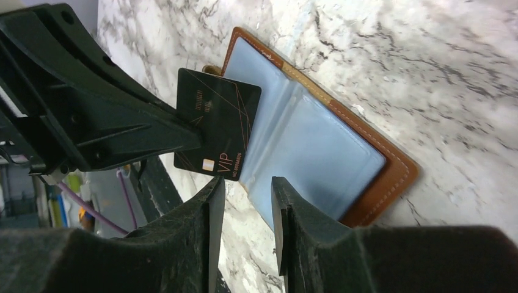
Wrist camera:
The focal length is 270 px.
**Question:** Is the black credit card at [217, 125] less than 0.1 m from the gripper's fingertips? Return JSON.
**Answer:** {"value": true}

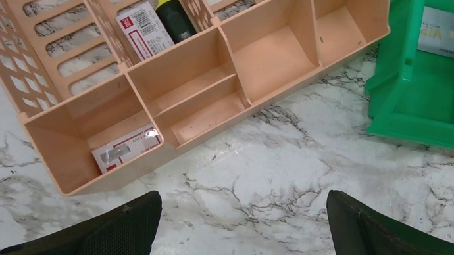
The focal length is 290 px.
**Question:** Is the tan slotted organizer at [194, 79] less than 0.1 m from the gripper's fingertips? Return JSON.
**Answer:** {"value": false}

